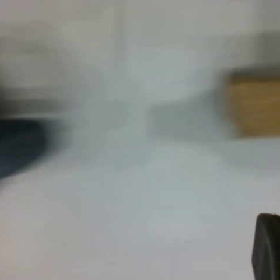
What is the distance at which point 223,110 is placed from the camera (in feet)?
0.69

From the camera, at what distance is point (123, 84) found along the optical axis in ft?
0.70

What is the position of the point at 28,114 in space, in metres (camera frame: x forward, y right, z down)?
(0.233, -0.072, -0.017)

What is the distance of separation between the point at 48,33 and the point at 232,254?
188mm

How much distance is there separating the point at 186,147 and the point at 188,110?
2.5 centimetres

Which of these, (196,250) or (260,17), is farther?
(196,250)

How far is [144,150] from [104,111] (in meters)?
0.04

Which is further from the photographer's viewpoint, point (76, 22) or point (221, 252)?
point (221, 252)

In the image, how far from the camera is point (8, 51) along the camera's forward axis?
21.8cm

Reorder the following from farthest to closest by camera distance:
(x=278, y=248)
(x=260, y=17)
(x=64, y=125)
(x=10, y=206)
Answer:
(x=10, y=206) → (x=64, y=125) → (x=260, y=17) → (x=278, y=248)

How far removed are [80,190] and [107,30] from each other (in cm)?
11.0

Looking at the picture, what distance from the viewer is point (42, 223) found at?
0.870ft

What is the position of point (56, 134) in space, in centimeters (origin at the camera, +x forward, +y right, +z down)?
(23.5, -5.5, -0.4)

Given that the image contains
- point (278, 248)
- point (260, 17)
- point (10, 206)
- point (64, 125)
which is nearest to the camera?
point (278, 248)

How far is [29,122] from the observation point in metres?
0.23

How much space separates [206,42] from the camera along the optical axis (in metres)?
0.20

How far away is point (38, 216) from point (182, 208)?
0.347ft

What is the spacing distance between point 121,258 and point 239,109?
0.15m

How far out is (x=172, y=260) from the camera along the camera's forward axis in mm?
257

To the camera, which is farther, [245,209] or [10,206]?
[10,206]

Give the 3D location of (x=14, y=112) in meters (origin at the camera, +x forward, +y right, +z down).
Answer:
(0.233, -0.080, -0.017)

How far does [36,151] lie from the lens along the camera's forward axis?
0.770 ft

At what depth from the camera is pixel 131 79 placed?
0.699 feet
